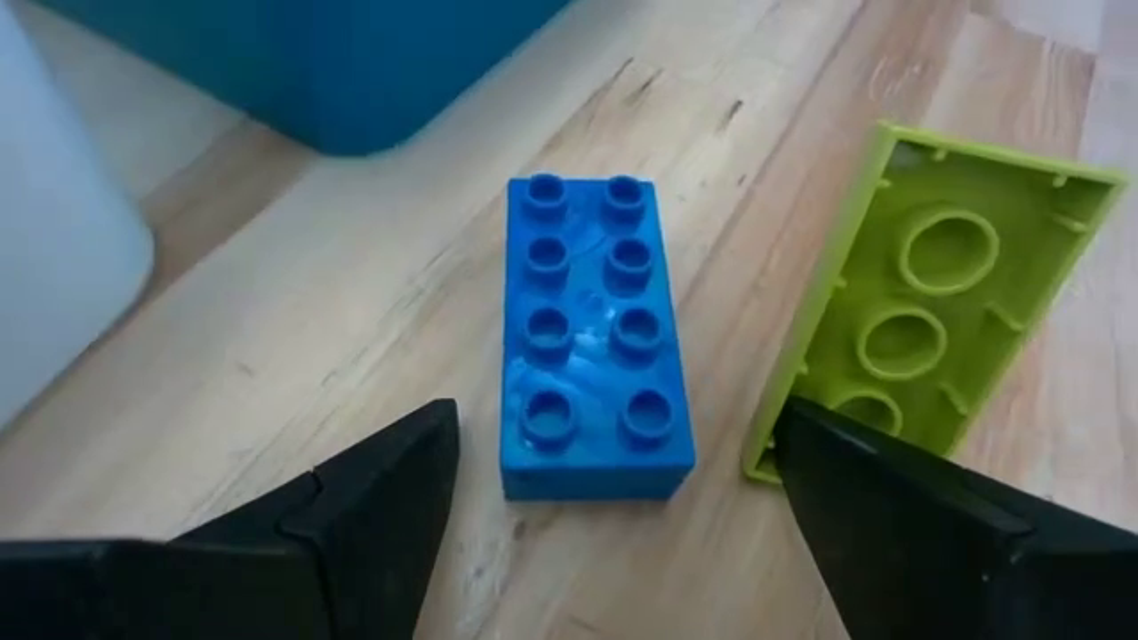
Prompt: Length of the blue brick located at column 593, row 329 (longest side) (metres)?
Response: 0.066 m.

Prompt: I'm about to grab the blue brick located at column 593, row 329. How wide is it (metres)?
Response: 0.032 m.

Prompt: what is distance of the lime-green brick located at column 909, row 283 to the camera
Report lengths in metres.
Response: 0.090 m.

